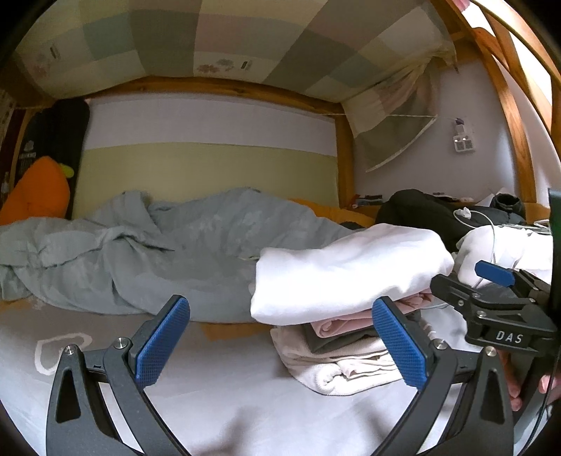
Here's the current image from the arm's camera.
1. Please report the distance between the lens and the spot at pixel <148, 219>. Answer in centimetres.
About 66.8cm from the camera.
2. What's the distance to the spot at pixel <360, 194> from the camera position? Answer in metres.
1.118m.
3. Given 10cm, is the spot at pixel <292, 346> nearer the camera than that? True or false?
False.
